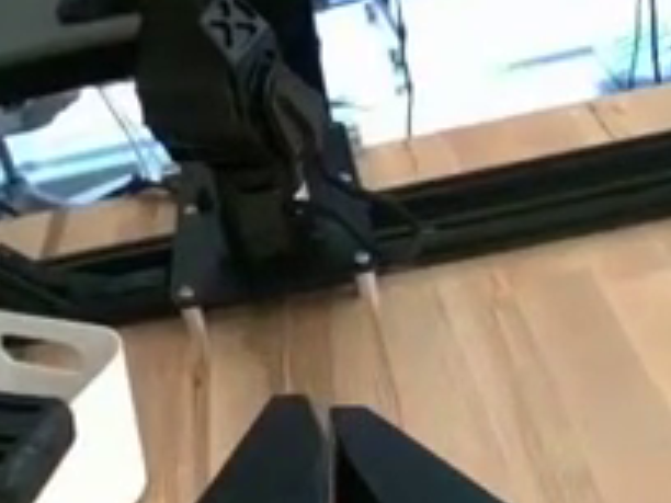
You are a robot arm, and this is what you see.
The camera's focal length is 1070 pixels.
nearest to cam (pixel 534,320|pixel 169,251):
pixel 534,320
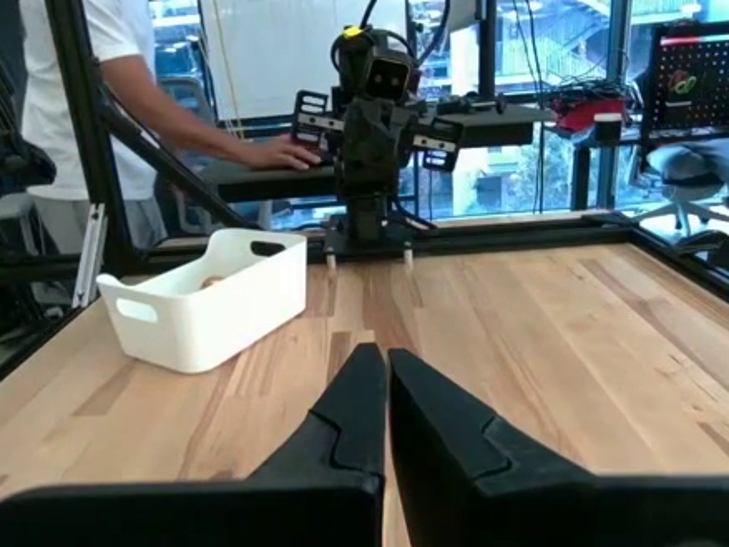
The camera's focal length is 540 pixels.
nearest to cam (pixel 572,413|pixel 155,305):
pixel 572,413
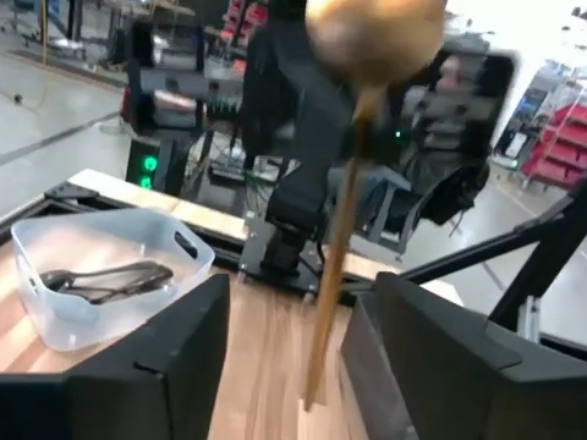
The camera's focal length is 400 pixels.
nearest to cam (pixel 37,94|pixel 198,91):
pixel 198,91
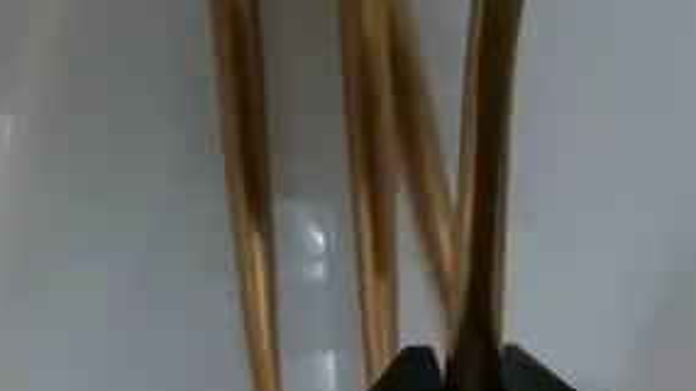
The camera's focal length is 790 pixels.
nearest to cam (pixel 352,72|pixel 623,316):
pixel 352,72
